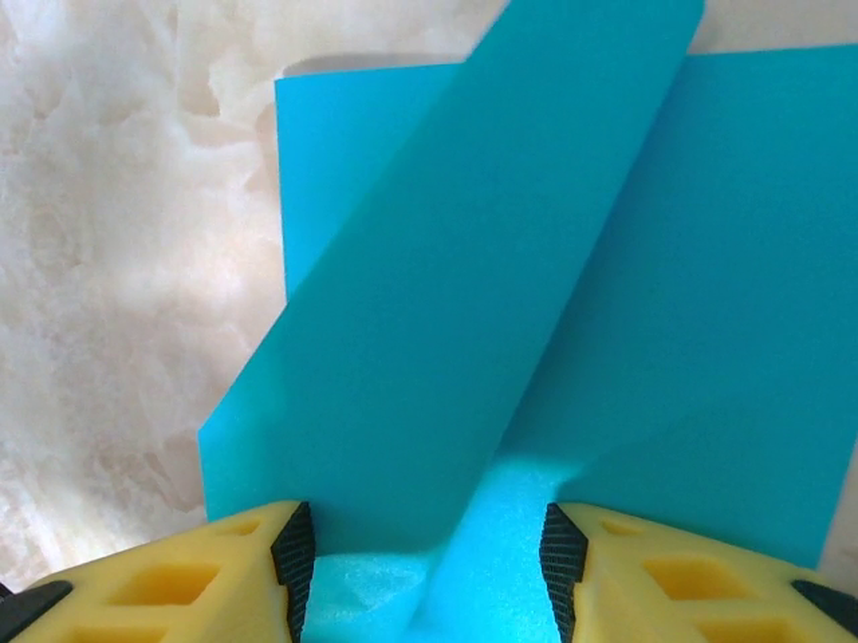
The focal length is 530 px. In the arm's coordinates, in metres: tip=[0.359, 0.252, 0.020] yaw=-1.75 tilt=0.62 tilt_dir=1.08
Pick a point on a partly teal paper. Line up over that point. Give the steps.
Partly teal paper: pixel (692, 401)
Where the gripper would land: (432, 526)
Gap right in the image ≈ 0.037 m
Gap up in the image ≈ 0.030 m
Image right, in the arm's axes = (cos(yaw), sin(yaw)) = (cos(-1.75), sin(-1.75)) = (-0.178, -0.984)
Image up, in the arm's axes = (-sin(yaw), cos(yaw)) = (0.984, -0.178)
Move = gap right · image right + gap up · image up = 0.037 · (-0.178, -0.984) + 0.030 · (0.984, -0.178) = (0.023, -0.042) m
Target = tip + move = (0.359, 0.252) + (0.023, -0.042) = (0.382, 0.210) m
Length of the move = √(0.023² + (-0.042)²) = 0.048 m
Lined up before moving (within 0.02 m)? 0.048 ≥ 0.02, so no
